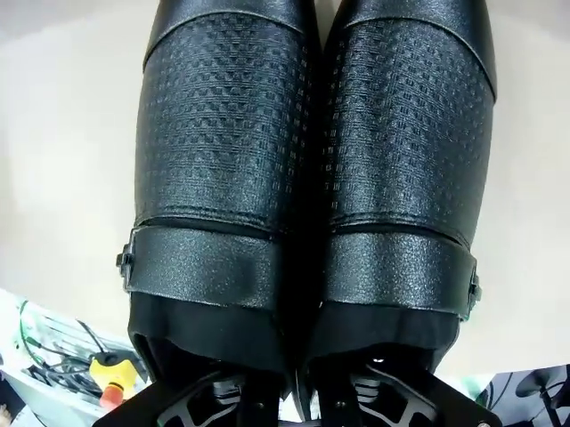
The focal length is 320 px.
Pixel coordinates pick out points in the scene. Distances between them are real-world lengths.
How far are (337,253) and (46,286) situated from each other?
0.952 feet

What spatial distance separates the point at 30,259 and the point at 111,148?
16.2 centimetres

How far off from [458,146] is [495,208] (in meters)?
0.094

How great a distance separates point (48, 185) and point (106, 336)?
0.384 metres

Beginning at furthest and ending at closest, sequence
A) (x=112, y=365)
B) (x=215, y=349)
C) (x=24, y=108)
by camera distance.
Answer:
(x=112, y=365) → (x=24, y=108) → (x=215, y=349)

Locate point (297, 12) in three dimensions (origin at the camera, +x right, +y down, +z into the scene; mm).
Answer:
(4, -72, 96)

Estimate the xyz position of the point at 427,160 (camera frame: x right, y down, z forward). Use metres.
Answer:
(0.045, -0.019, 0.095)

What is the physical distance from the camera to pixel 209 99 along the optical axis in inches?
3.66

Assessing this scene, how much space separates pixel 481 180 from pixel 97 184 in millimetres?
216

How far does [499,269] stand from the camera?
0.605 ft

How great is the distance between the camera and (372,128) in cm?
9.5

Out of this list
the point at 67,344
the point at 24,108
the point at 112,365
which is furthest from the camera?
the point at 67,344

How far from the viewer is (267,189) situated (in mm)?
96

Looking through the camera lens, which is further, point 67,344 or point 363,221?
point 67,344

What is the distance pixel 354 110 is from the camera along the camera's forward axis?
0.097 m

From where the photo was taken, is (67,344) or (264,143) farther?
(67,344)

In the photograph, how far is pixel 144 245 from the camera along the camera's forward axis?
0.323 ft

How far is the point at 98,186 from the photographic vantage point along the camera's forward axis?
0.621ft

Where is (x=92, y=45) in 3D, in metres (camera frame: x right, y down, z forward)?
(-0.116, -0.104, 0.148)

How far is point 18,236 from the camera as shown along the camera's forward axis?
22.2 centimetres

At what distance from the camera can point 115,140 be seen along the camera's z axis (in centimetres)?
17.4

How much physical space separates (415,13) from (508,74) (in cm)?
8.6

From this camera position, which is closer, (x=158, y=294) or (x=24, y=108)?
(x=158, y=294)
